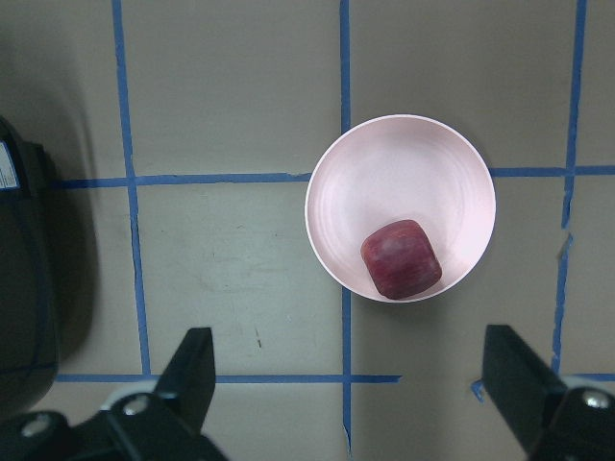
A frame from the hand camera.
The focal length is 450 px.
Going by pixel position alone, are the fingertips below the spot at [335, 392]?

No.

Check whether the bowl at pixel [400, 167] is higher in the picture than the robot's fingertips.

Yes.

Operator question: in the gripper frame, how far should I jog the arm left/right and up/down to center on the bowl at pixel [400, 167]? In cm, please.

The gripper should go 7.2 cm to the right and 3.6 cm up.

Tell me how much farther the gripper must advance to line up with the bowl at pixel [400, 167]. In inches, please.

13.4 in more.

